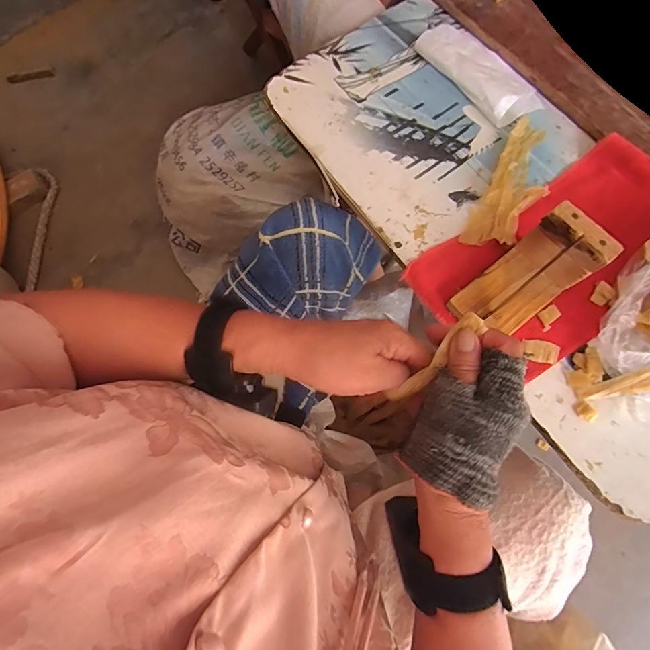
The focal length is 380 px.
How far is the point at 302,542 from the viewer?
0.729ft

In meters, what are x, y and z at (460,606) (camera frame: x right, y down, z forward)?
(0.085, 0.177, 0.236)

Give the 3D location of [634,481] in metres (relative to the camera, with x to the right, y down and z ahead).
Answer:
(0.265, 0.134, 0.321)

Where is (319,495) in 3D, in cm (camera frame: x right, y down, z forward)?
(-0.4, 12.0, 26.5)

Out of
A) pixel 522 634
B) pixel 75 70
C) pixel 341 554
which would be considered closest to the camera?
pixel 341 554

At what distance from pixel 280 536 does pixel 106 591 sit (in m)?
0.09

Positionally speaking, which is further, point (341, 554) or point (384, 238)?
point (384, 238)

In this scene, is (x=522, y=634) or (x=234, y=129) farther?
(x=234, y=129)

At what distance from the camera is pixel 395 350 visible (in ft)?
0.88

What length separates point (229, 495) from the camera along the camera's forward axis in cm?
20.1

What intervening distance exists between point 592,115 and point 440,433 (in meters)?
0.40

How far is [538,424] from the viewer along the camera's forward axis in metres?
0.34

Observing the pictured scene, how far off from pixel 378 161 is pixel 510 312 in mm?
218

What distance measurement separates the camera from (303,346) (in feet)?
0.83

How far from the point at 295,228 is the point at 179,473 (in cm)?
30.2

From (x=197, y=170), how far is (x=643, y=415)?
78.0cm

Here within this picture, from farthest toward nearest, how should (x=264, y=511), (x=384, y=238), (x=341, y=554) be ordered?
1. (x=384, y=238)
2. (x=341, y=554)
3. (x=264, y=511)

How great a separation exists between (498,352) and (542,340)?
0.465ft

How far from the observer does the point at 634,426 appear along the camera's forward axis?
33.1cm

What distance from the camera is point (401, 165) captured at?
0.42m

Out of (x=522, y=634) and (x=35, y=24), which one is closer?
(x=522, y=634)

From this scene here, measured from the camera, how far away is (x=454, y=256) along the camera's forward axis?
38.0cm

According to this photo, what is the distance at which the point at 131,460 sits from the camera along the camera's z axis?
0.595 feet
